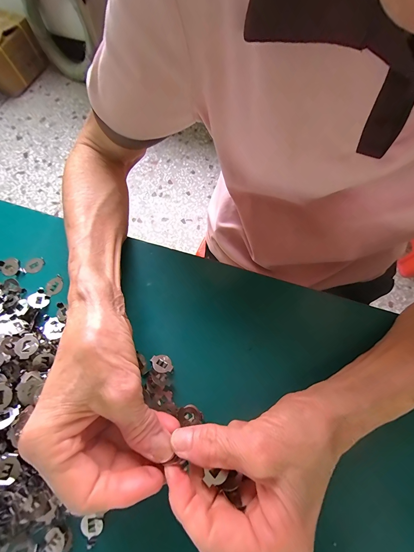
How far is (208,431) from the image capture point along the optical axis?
0.515 feet

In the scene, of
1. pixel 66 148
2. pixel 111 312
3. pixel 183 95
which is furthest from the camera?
pixel 66 148

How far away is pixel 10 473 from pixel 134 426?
0.362 feet

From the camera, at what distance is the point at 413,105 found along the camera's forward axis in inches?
6.62

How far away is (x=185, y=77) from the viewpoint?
19.8 cm

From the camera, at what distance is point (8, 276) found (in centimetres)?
25.5

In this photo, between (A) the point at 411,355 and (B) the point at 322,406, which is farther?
(A) the point at 411,355

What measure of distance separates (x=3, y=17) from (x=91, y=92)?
5.558 ft

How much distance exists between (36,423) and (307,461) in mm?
150

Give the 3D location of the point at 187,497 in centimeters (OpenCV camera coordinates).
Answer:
(-1.1, 12.9, 14.4)

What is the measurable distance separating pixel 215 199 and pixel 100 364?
13.05 inches

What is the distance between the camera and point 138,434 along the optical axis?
0.154 meters

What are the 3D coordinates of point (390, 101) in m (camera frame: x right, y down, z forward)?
(0.128, -0.122, 0.172)

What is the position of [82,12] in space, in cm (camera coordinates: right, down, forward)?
(-54.5, -115.8, 108.1)

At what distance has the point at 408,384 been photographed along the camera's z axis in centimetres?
17.1

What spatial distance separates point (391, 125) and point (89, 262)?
24.6 cm

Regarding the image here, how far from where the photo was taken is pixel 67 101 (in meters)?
1.325

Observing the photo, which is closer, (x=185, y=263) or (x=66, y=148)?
(x=185, y=263)

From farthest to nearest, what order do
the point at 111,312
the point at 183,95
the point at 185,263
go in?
1. the point at 185,263
2. the point at 183,95
3. the point at 111,312

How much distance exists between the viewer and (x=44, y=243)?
0.267 m

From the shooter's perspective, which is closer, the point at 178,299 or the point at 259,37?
the point at 259,37

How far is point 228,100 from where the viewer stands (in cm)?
20.6

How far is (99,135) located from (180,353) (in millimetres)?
241
